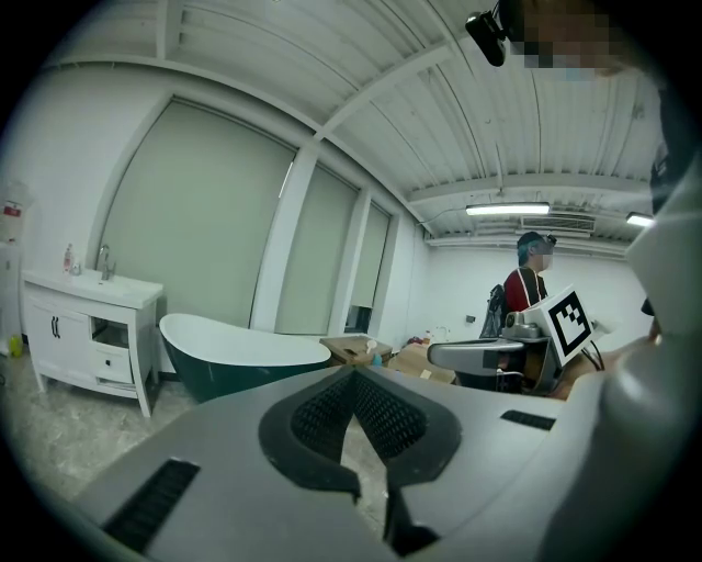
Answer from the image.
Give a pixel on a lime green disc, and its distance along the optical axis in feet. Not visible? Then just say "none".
none
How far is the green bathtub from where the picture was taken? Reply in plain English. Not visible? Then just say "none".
The green bathtub sits 3.8 ft from the camera.
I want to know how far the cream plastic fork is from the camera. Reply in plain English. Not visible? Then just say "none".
none
